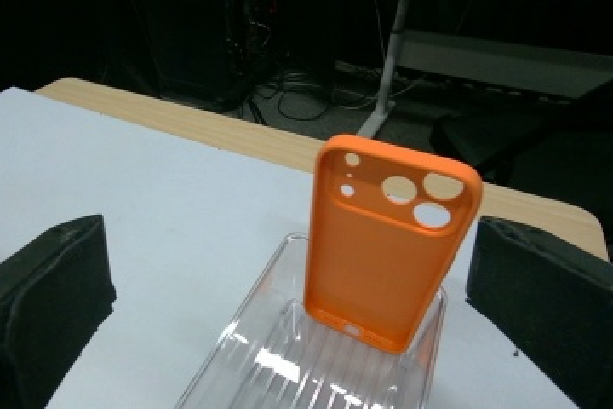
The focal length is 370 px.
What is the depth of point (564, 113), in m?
0.505
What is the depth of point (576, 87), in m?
1.289
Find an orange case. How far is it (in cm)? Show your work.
Pixel: (382, 247)
Endpoints: (310, 228), (451, 263)
Apparent size = √((451 − 310)² + (263 − 228)²) = 145 px
Actual size ≈ 7.6 cm
Depth = focal length × actual size / apparent size = 370 × 7.6 / 145 = 19.4 cm
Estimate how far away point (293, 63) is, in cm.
197.9
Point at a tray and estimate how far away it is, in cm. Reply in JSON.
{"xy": [283, 362], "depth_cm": 25.5}
